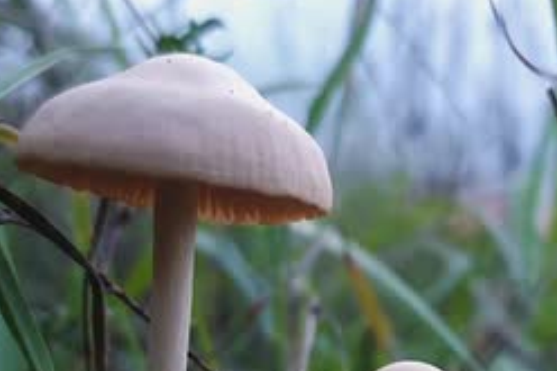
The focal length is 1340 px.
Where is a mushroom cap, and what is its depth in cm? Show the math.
Pixel: (180, 142)
Edge pixels: (30, 118), (329, 172)
Size in pixels = √((329 - 30)² + (172 - 118)²) = 304 px
Real size ≈ 3.9 cm
Depth = focal length × real size / size in pixels = 1340 × 3.9 / 304 = 17.2 cm
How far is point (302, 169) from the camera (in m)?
0.18
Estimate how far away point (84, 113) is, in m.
0.17
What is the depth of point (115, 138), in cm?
16.6
